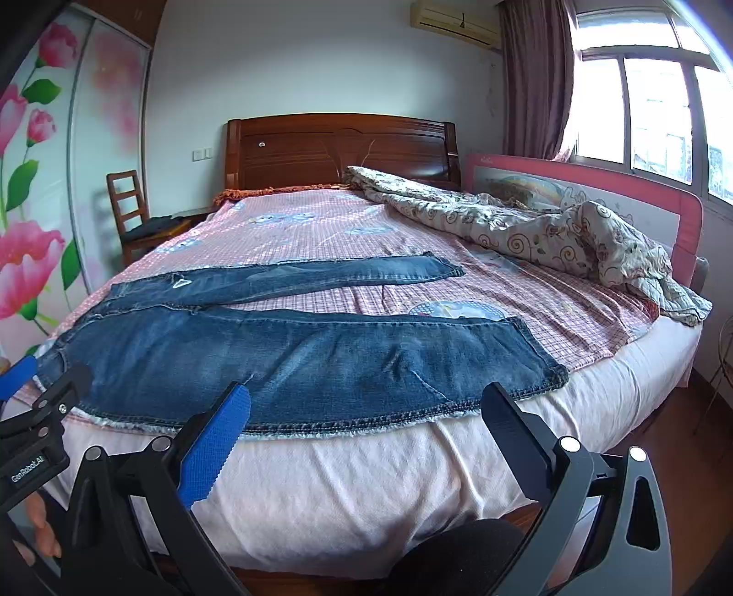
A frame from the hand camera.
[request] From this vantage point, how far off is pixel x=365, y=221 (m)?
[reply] 1.060
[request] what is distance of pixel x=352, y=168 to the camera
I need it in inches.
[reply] 65.3
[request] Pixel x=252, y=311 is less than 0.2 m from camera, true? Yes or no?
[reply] no
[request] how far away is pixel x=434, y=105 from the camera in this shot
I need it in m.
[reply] 1.954
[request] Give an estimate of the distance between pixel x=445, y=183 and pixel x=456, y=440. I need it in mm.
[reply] 2322
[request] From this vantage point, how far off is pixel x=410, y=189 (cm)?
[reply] 146.7
